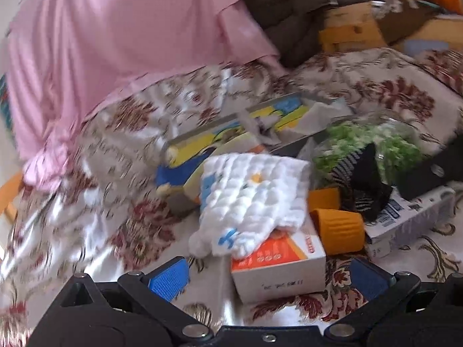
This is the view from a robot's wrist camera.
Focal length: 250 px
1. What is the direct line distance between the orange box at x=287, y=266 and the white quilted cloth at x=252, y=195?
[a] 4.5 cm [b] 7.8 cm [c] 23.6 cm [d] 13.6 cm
[b]
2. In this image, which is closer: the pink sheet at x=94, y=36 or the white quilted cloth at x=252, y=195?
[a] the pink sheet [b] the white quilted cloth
[b]
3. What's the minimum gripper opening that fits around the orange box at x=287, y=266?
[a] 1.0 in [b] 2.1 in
[b]
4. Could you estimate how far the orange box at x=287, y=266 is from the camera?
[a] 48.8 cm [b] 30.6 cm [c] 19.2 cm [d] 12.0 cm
[c]
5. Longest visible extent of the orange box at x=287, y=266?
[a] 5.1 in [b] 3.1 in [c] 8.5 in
[b]
